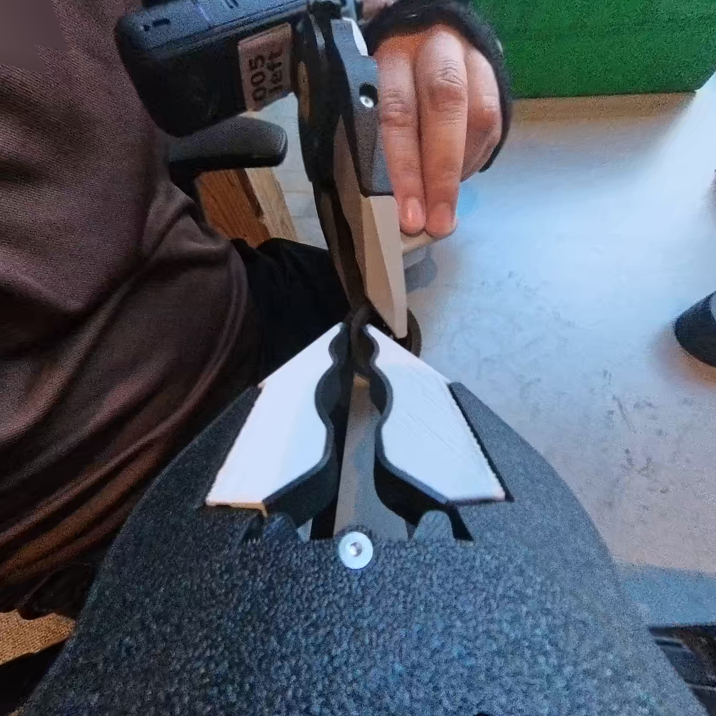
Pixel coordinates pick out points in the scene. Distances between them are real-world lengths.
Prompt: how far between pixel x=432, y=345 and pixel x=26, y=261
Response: roughly 219 millimeters

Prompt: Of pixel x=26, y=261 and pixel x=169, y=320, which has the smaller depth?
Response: pixel x=26, y=261

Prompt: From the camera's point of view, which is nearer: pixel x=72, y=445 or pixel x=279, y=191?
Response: pixel x=72, y=445

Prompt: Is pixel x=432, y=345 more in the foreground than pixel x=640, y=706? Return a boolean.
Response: false

